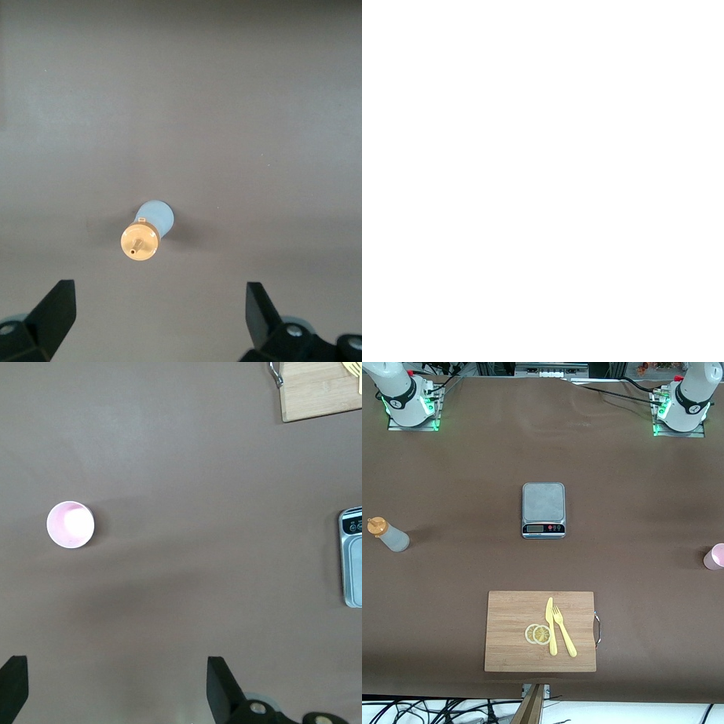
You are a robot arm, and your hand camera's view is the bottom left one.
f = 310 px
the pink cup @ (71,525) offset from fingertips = 4.5 in left, 2.8 in up, 16.0 in forward
